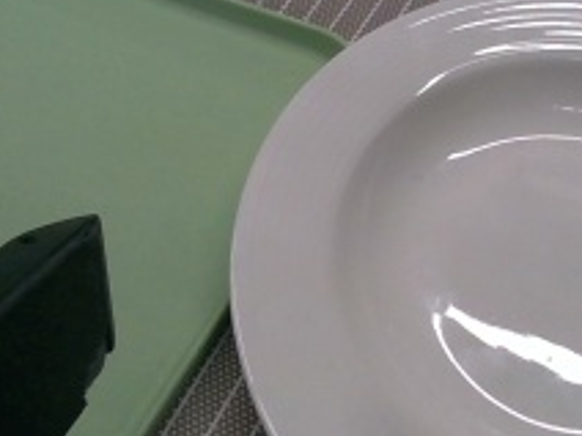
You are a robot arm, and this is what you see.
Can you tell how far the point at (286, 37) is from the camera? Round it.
Approximately 26 centimeters
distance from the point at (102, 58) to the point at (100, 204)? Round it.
Approximately 8 centimeters
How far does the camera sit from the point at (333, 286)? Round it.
Approximately 18 centimeters
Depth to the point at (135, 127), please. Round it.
Approximately 26 centimeters
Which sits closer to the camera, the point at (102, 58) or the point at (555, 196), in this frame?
The point at (555, 196)
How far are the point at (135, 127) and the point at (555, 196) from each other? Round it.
Approximately 17 centimeters
